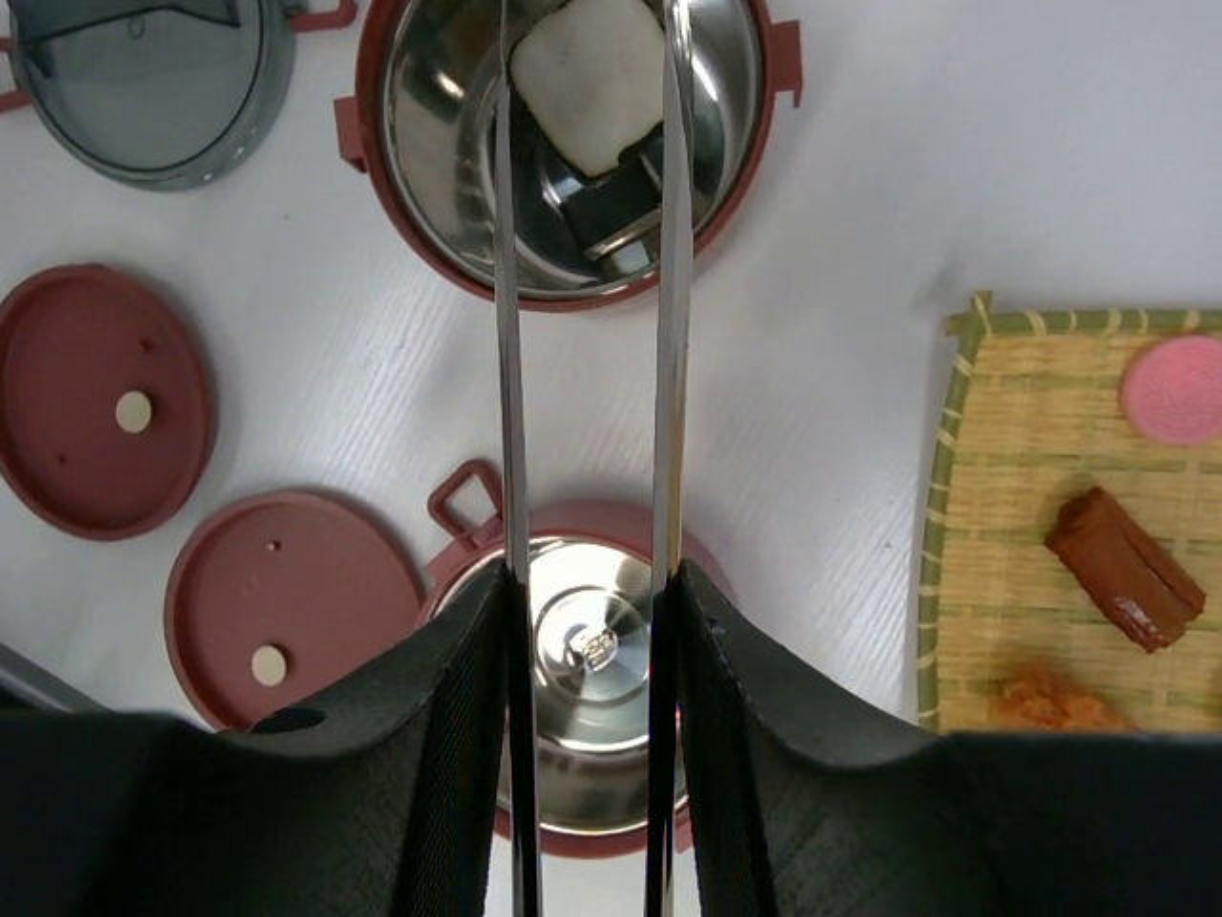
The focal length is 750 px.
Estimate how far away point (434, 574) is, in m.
0.374
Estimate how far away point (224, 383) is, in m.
0.386
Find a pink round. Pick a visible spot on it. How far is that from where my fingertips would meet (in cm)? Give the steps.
Where the fingertips would meet: pixel (591, 566), depth: about 14.9 cm
Pink round: pixel (1173, 383), depth: about 29.8 cm
Ahead = object depth - fingertip depth = 29.8 - 14.9 = 14.9 cm
Right of the fingertips: about 23.0 cm
Down from the fingertips: about -5.3 cm
Straight-line distance = sqrt(ahead^2 + right^2 + down^2) = sqrt(14.9^2 + 23.0^2 + (-5.3)^2) = 27.9 cm
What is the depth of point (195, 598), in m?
0.397
